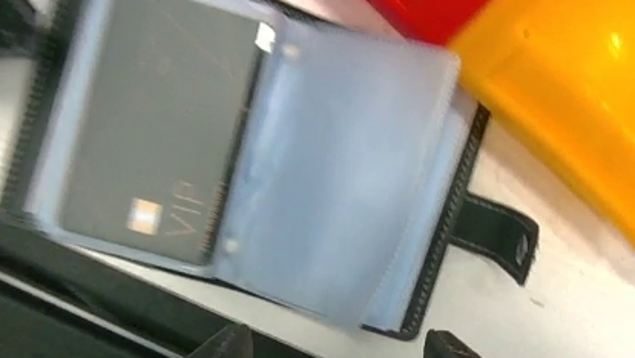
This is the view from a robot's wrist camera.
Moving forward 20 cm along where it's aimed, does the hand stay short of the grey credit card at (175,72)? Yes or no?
No
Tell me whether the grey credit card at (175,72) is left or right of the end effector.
Left, that's it.
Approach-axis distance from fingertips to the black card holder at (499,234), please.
Something like 7.7 cm.
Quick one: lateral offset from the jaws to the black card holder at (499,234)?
Just about 6.1 cm right.
